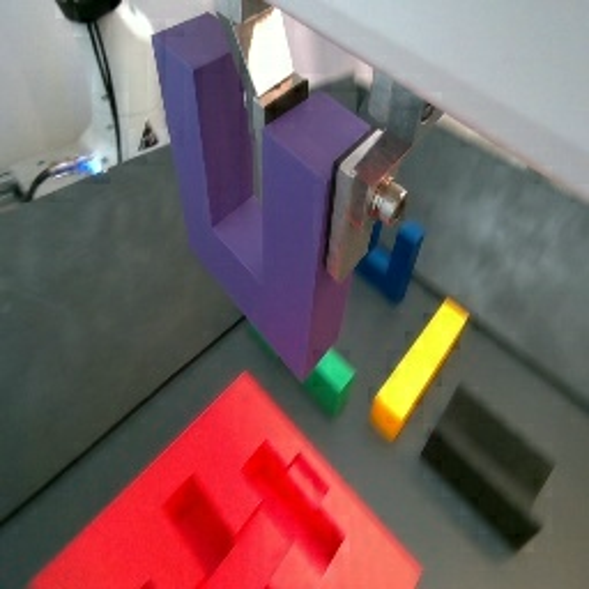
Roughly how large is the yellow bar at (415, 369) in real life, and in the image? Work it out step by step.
Real size ≈ 20.7 cm
Opposite edges: (377, 428), (459, 306)
Size in pixels = √((459 - 377)² + (428 - 306)²) = 147 px
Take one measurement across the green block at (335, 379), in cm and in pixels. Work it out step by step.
Real size ≈ 5.8 cm
Opposite edges: (315, 400), (349, 366)
Size in pixels = √((349 - 315)² + (400 - 366)²) = 48 px
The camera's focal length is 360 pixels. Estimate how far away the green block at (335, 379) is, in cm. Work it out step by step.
Depth = focal length × real size / size in pixels = 360 × 5.8 / 48 = 43.5 cm
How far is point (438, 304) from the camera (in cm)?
60.3
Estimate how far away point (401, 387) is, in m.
0.450
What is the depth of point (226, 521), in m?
0.321
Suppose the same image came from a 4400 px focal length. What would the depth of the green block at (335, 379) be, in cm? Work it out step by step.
Depth = focal length × real size / size in pixels = 4400 × 5.8 / 48 = 531.7 cm
